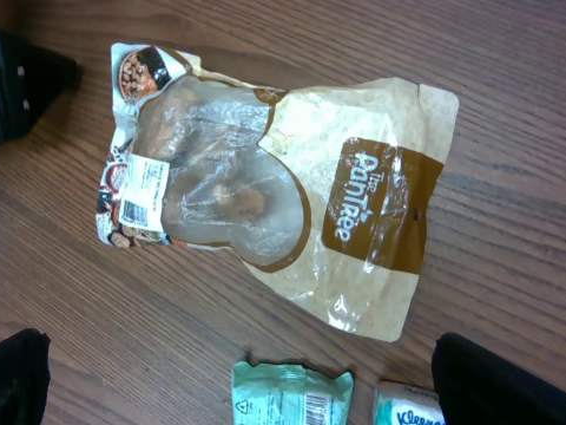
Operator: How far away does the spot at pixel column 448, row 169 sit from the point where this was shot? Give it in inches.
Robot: Approx. 9.7in.
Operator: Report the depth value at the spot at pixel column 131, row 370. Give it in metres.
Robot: Approx. 0.292m.
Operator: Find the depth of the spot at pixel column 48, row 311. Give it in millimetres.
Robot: Approx. 305mm.
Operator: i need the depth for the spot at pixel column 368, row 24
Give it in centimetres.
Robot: Approx. 25.3cm.
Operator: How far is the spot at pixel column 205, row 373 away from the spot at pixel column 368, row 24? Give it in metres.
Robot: Approx. 0.269m.
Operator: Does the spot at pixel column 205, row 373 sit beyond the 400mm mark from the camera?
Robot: Nope.
